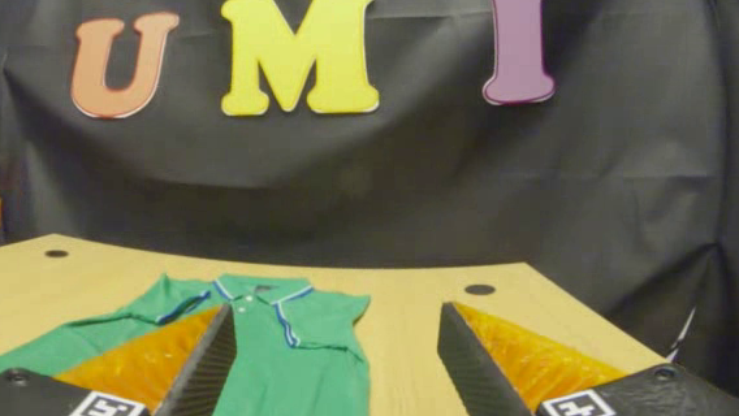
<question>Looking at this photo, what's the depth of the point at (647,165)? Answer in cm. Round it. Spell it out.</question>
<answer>sixty-nine centimetres</answer>
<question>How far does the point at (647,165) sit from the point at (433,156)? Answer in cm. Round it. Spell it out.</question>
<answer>forty-five centimetres</answer>
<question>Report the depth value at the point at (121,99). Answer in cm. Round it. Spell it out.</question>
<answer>eighty-six centimetres</answer>
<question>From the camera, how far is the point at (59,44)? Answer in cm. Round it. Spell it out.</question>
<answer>eighty-three centimetres</answer>
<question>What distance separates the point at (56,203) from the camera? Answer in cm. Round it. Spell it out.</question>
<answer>ninety-one centimetres</answer>
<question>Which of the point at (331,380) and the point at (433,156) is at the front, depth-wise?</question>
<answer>the point at (331,380)</answer>
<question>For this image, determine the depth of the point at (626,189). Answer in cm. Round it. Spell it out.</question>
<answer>seventy-two centimetres</answer>
